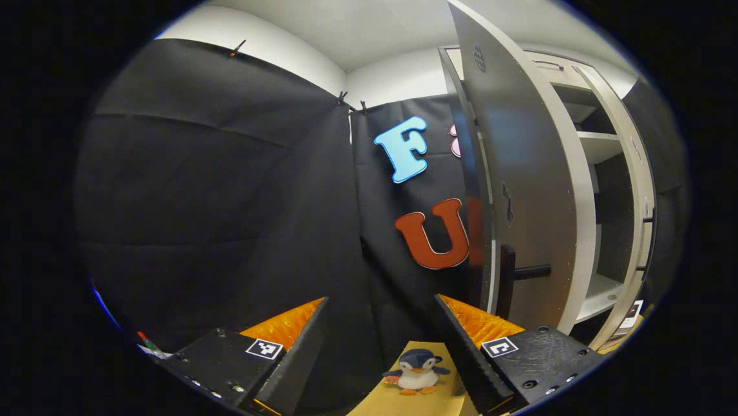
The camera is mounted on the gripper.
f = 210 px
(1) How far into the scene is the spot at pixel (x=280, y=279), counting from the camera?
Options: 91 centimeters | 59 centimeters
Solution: 59 centimeters
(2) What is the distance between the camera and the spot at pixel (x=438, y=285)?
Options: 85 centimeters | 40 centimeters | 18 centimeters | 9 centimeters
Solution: 85 centimeters
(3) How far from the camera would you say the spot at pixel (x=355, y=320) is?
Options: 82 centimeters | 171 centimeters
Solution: 82 centimeters
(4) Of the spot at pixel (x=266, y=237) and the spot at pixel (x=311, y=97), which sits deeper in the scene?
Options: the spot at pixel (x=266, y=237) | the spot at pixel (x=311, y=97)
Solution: the spot at pixel (x=311, y=97)
